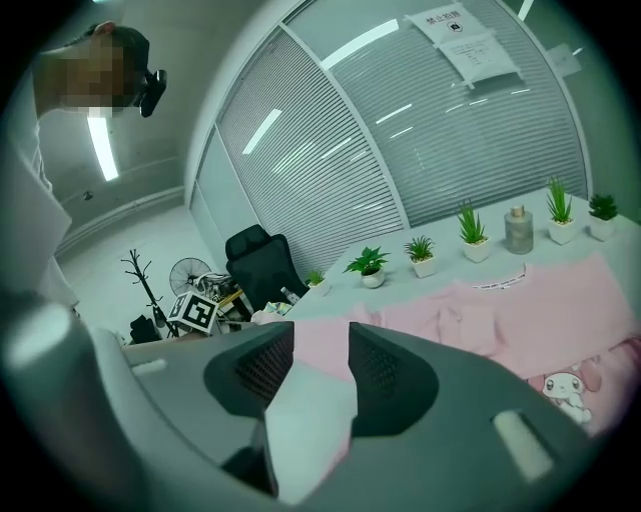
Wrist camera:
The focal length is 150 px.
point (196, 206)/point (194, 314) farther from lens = point (196, 206)
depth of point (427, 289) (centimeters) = 27.2
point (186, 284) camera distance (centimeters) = 197.0
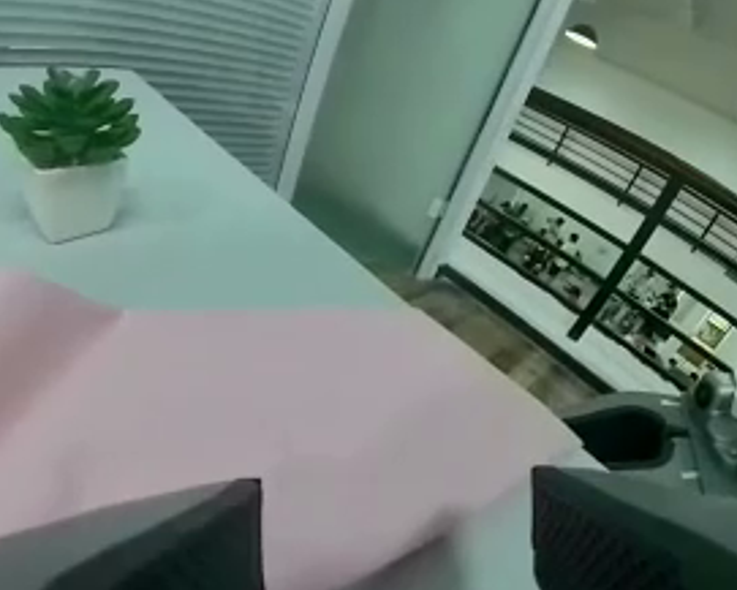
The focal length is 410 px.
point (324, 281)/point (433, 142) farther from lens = point (433, 142)
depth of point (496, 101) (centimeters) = 150.9
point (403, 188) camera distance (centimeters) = 155.3
